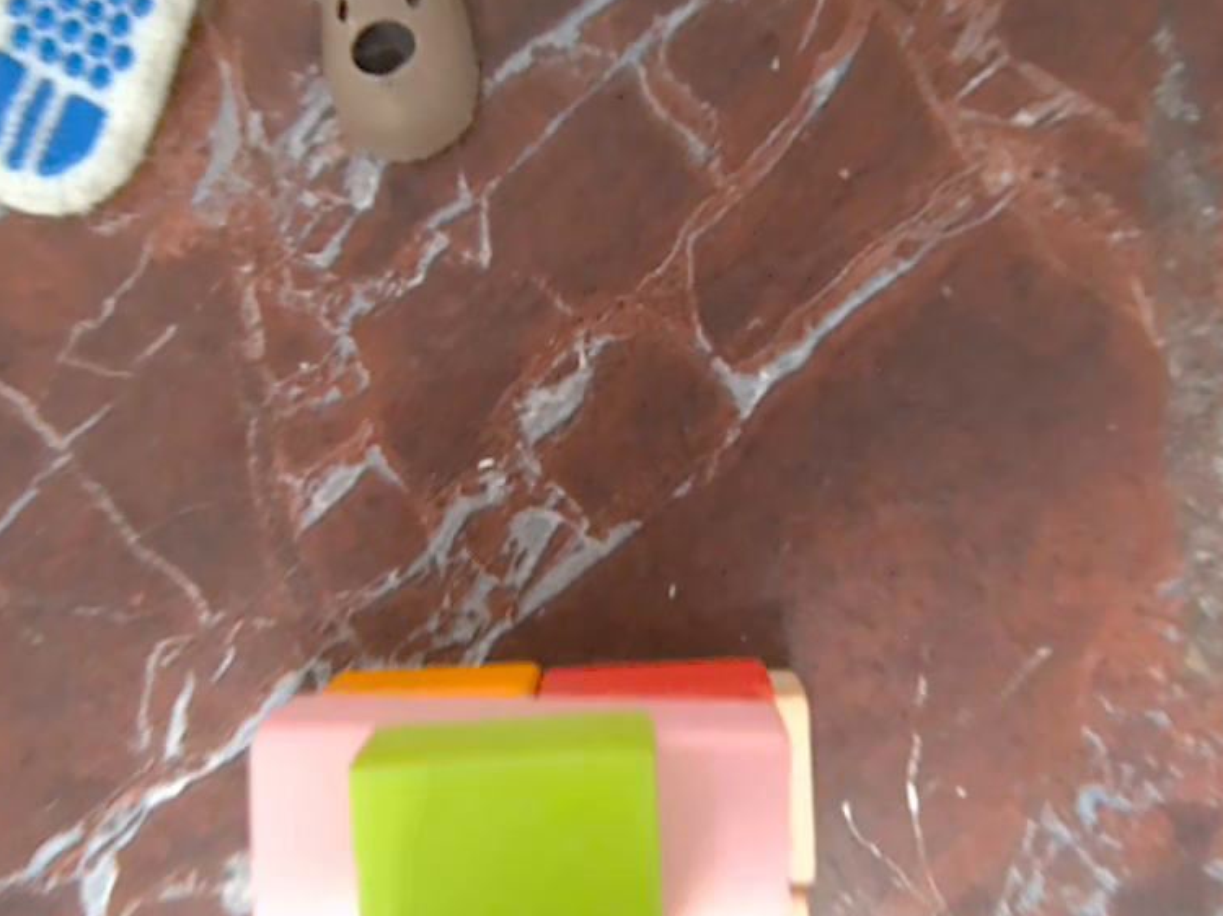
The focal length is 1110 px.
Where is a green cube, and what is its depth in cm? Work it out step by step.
Position in the image: (499, 815)
Endpoints: (359, 903), (659, 886)
Apparent span = sqrt((659 - 359)^2 + (903 - 886)^2) = 300 px
Real span ≈ 2.9 cm
Distance = focal length * real span / apparent span = 1110 * 2.9 / 300 = 10.7 cm
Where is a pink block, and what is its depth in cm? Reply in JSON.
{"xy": [716, 740], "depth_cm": 12.2}
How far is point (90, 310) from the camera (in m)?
0.165
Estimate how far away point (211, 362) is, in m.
0.165
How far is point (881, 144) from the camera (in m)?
0.160
